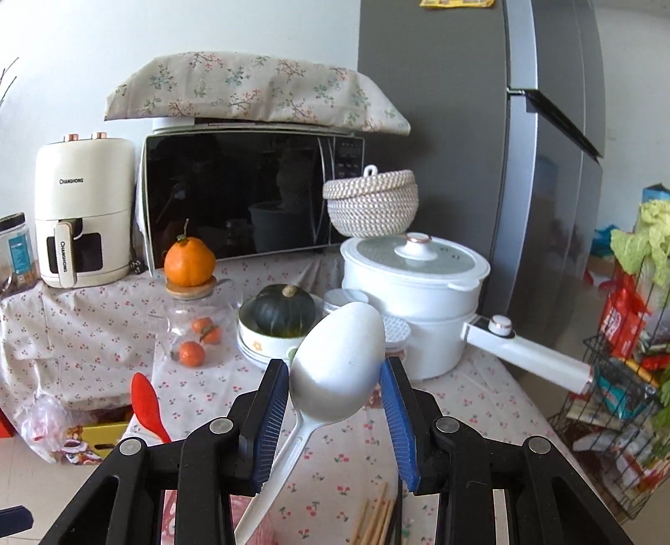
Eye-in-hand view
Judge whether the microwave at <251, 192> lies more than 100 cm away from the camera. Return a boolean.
false
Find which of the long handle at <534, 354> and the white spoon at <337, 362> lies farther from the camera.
long handle
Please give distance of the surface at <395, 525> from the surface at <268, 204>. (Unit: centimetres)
56.3
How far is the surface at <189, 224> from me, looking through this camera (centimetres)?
51.0
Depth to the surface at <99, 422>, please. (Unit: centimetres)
48.1
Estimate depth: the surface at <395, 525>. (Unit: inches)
9.3
